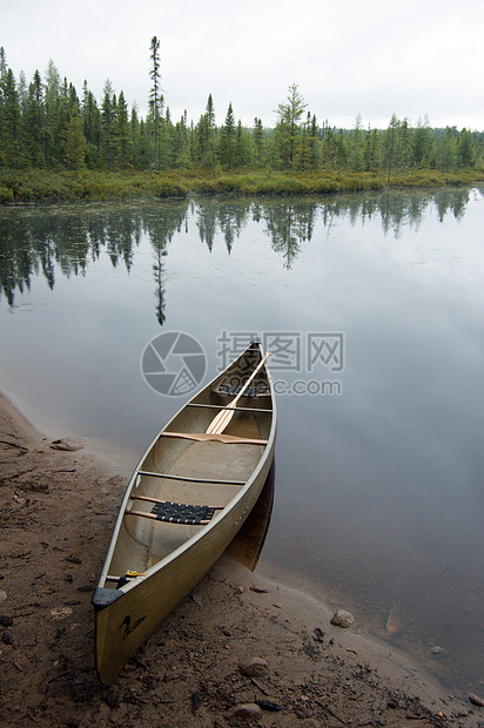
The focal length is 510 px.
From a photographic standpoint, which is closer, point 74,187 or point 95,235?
point 95,235

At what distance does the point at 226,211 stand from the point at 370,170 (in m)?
41.1

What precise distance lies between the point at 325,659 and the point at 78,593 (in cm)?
191

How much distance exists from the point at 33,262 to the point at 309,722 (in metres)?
17.6

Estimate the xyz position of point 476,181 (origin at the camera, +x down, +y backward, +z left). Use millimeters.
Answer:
(-24323, -67688, -31205)

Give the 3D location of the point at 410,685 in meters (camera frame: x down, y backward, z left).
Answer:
(2.18, -3.45, -1.14)

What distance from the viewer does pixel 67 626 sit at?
11.8 feet

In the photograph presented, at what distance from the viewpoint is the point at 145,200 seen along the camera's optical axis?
37562 millimetres

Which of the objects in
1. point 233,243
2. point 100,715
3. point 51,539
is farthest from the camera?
point 233,243

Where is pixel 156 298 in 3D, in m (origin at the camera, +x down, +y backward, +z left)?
(-1.78, -13.89, 2.33)

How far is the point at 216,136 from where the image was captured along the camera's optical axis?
75.6 metres

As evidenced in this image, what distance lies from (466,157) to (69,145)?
190 ft

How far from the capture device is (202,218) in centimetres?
2859

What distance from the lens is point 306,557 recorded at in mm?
4797

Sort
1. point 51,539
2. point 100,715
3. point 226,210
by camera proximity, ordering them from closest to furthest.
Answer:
1. point 100,715
2. point 51,539
3. point 226,210

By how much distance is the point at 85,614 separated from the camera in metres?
3.73

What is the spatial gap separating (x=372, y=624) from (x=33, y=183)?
36.5m

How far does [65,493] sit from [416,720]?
3717mm

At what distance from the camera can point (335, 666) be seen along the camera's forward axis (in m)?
3.51

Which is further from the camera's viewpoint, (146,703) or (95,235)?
(95,235)

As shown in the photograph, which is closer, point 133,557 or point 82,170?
point 133,557

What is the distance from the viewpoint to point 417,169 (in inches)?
2763

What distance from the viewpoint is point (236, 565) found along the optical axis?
462cm
